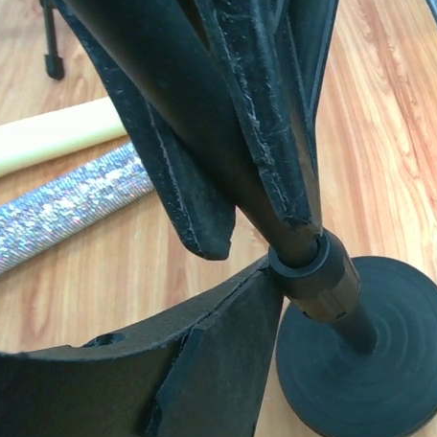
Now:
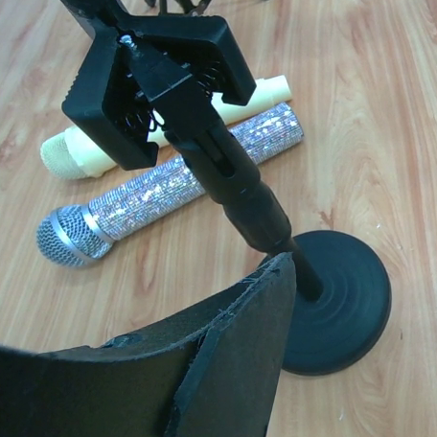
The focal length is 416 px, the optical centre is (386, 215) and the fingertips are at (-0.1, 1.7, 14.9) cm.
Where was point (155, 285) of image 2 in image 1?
[50, 327]
